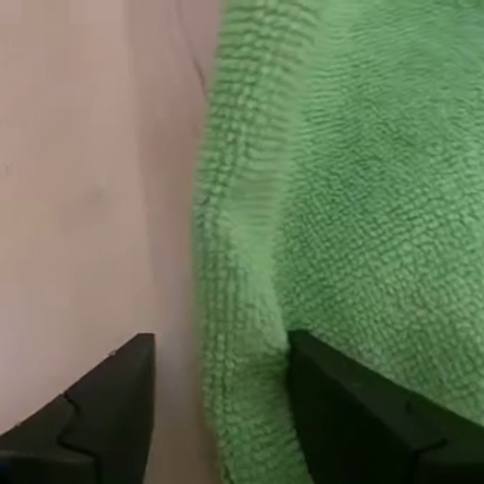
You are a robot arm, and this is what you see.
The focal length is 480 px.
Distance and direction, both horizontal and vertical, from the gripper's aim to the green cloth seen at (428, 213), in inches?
right by 2.0, up by 1.1

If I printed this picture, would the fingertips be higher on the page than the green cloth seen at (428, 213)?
no

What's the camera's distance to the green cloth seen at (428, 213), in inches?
4.6

